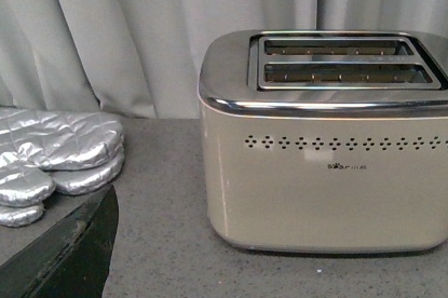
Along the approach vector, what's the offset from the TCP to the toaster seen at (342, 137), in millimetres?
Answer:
201 millimetres
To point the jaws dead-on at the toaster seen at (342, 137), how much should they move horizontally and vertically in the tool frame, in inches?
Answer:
right 2.5 inches; down 4.9 inches
